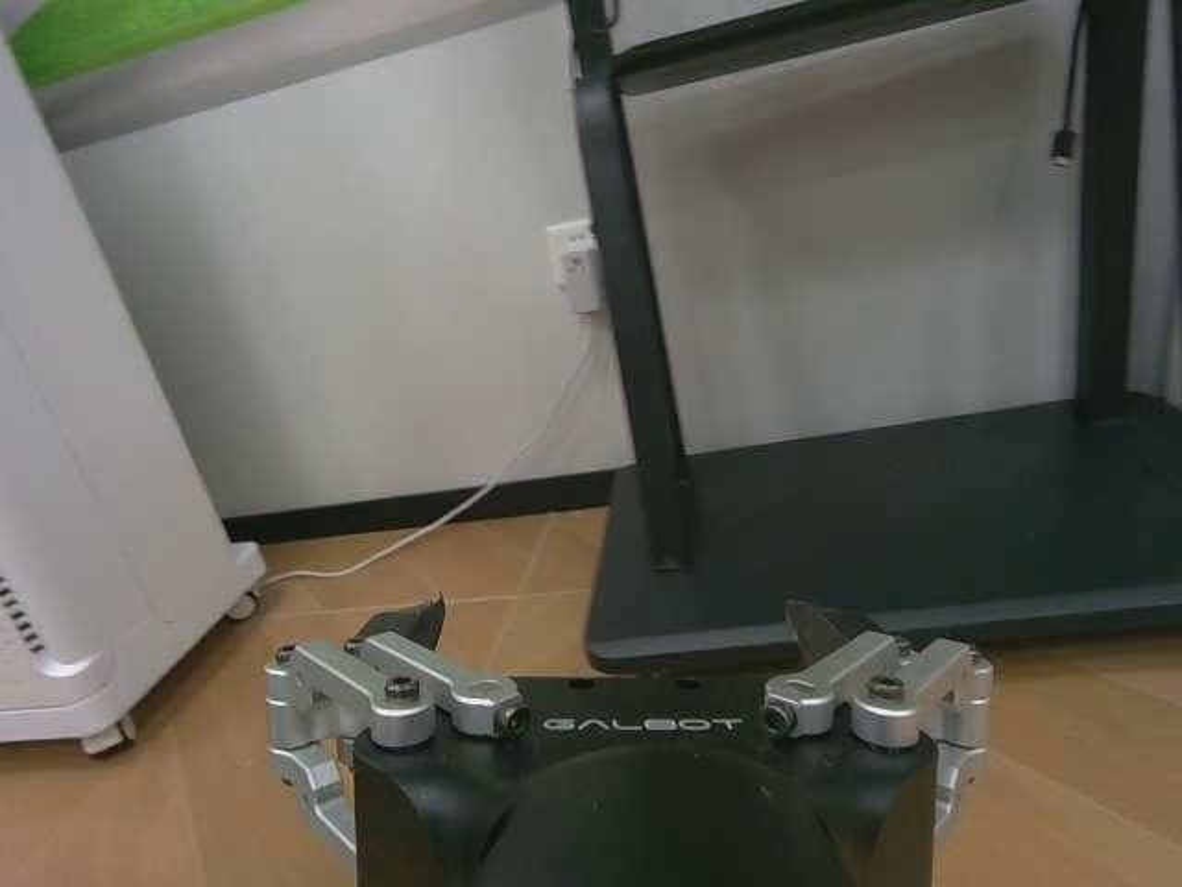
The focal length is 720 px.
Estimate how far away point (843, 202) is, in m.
0.909
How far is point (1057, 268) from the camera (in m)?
0.899
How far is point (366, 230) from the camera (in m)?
1.032
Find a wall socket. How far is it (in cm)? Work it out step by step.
Pixel: (573, 241)
Edges: (569, 221), (583, 313)
Apparent size = √((583 − 569)² + (313 − 221)²) = 93 px
Real size ≈ 12.4 cm
Depth = focal length × real size / apparent size = 720 × 12.4 / 93 = 96.0 cm
